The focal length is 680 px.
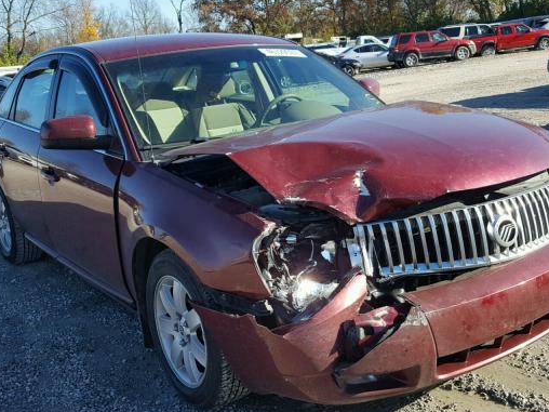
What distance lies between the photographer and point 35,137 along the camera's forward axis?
486cm

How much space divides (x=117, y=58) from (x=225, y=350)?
7.06 feet

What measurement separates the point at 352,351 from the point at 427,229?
1.92 ft

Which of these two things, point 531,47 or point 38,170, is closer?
point 38,170

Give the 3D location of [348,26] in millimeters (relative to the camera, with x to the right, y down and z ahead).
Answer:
(7419, -17975, 67359)

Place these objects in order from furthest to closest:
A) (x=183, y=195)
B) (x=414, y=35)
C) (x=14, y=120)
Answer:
(x=414, y=35)
(x=14, y=120)
(x=183, y=195)

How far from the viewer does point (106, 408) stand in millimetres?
3432

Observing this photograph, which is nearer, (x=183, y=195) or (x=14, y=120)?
(x=183, y=195)

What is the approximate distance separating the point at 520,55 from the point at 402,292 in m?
31.4

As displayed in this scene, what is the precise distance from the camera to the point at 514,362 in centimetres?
342

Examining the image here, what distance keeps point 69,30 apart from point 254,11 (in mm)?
32387

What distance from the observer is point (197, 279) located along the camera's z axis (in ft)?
9.77

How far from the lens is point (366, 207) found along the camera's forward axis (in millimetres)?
2689

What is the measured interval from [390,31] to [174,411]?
211 feet

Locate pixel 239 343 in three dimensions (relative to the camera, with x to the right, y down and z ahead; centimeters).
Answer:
(-14, 56, 275)

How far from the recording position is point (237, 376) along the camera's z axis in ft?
9.59

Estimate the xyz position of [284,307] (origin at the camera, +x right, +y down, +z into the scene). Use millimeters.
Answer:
(40, 395, 2632)

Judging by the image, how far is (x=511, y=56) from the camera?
31207 mm

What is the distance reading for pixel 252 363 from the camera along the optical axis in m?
2.75

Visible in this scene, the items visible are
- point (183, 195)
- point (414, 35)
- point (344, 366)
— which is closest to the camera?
point (344, 366)

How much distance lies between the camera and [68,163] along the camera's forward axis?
418cm

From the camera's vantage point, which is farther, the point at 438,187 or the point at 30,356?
the point at 30,356

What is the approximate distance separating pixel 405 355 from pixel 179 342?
1.27 m
